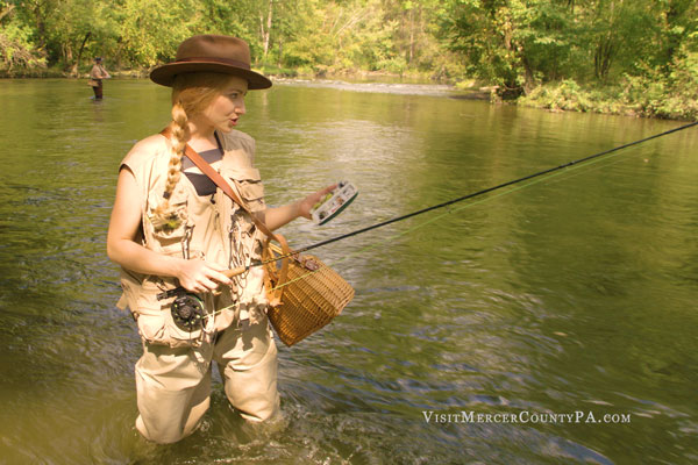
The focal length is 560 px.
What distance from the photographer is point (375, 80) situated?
182 ft

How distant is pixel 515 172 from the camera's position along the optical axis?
10.9 m

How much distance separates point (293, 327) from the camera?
2.80m

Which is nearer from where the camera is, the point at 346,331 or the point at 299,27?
the point at 346,331

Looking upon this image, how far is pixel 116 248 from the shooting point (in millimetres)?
2137

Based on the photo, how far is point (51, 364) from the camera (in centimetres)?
373

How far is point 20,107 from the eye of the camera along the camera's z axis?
17.7 metres

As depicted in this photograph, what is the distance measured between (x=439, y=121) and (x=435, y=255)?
1459cm

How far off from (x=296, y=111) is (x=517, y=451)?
62.9 feet

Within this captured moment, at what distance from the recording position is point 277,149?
1244 centimetres

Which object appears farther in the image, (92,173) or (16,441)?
(92,173)

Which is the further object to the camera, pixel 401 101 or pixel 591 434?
pixel 401 101

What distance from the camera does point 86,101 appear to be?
20703 mm

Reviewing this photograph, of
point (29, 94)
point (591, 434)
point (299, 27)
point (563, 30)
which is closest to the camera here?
point (591, 434)

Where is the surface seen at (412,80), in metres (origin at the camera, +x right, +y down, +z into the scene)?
(6.73, -16.13, 59.22)

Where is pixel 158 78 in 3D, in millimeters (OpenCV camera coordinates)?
(-813, -659, 2383)

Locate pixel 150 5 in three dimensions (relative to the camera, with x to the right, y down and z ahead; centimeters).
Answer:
(-1504, -1725, 4228)

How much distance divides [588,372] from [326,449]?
2094 mm

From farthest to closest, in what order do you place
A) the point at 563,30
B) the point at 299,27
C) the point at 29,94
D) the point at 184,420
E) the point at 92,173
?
1. the point at 299,27
2. the point at 563,30
3. the point at 29,94
4. the point at 92,173
5. the point at 184,420

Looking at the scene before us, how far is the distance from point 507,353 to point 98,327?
10.2ft

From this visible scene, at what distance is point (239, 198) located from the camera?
2346 millimetres

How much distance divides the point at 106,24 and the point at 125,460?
138 feet

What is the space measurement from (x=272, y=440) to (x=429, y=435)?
0.93 metres
